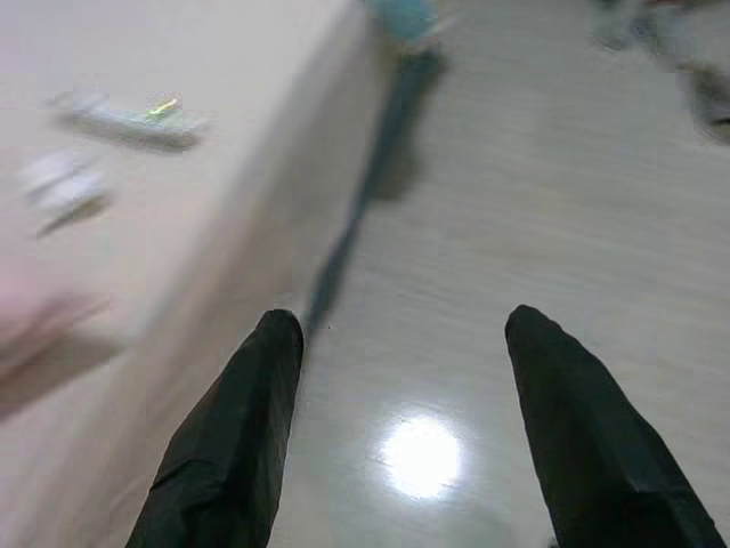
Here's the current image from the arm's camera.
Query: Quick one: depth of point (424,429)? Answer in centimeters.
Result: about 69.9 cm
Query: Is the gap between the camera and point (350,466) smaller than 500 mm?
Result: no
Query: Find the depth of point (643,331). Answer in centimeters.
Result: about 77.1 cm
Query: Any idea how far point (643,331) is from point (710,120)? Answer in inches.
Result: about 20.6 in
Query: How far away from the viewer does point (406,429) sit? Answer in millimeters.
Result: about 700 mm
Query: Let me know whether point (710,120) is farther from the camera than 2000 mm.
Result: no
